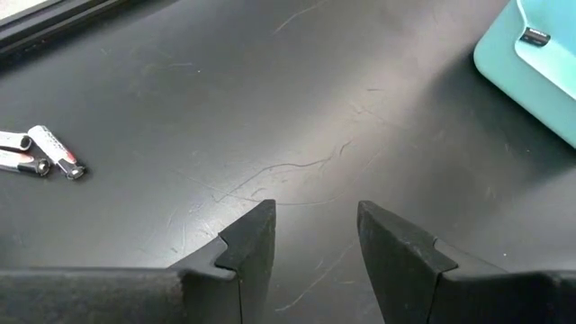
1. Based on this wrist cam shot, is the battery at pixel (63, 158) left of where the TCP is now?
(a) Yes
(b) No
(a)
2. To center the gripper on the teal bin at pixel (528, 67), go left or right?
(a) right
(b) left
(a)
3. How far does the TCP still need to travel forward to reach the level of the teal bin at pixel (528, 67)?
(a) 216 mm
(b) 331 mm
(a)
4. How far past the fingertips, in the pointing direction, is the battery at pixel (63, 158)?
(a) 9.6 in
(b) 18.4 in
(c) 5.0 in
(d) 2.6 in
(c)
